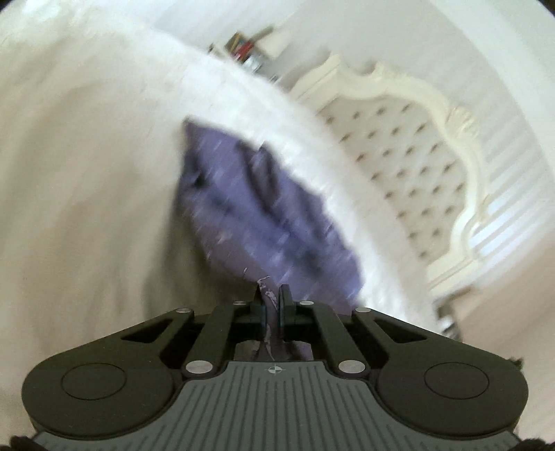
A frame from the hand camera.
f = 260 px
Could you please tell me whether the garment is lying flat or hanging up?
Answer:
The garment is lying spread out on the bed.
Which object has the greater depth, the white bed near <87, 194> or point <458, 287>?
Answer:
point <458, 287>
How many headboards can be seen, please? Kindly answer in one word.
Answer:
One
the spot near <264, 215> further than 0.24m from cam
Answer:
yes
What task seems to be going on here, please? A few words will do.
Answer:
Handling or folding clothing
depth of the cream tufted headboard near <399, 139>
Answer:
1.47m
